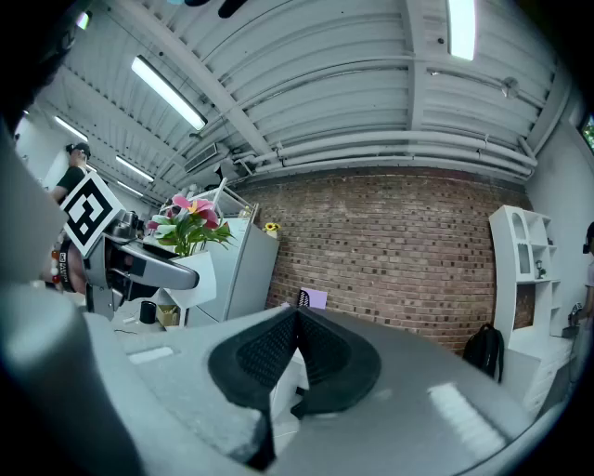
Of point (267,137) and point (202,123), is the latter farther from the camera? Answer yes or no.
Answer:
no
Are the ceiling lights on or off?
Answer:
The ceiling lights are on.
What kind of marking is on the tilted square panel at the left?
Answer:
It has a blocky black and white pattern, like a fiducial marker.
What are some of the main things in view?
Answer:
Gripper jaws, pink flowers, a brick wall, a white shelf unit, a black backpack, ceiling lights and people.
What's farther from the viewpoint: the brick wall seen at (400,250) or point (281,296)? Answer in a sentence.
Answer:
Point (281,296) is farther.
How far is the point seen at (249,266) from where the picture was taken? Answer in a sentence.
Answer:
It's 1.17 m away.
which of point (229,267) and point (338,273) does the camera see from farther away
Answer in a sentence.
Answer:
Point (338,273) is the more distant one.
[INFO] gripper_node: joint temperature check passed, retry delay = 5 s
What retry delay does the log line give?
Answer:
5 s
